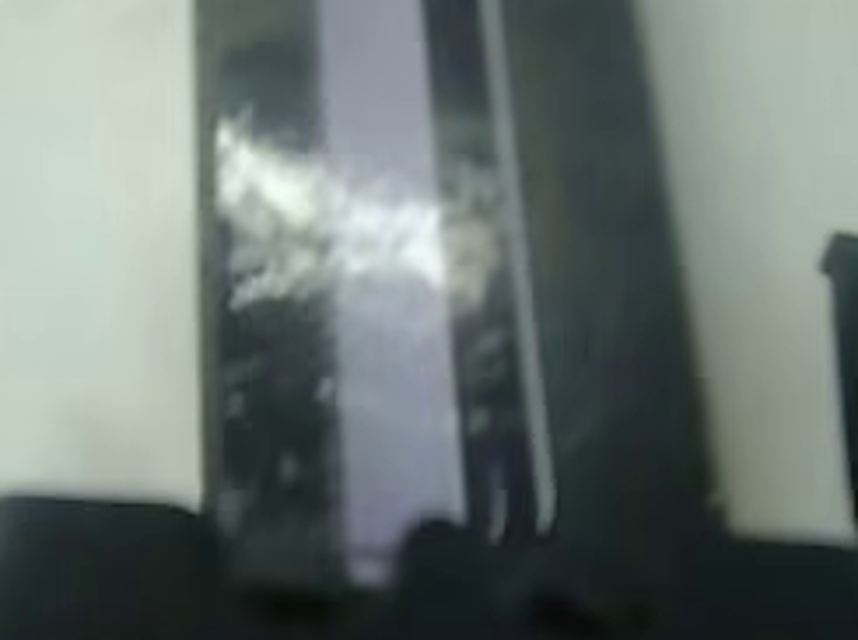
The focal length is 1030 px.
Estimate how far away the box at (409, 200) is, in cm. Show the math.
True size ~ 4.9 cm
Edges: (204, 235), (660, 159)
Size in the image = sqrt((660 - 204)**2 + (235 - 159)**2) = 462 px
Distance = focal length * true size / size in the image = 1030 * 4.9 / 462 = 10.9 cm
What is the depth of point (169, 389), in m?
0.141
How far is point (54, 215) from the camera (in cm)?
15.3
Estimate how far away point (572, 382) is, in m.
0.101
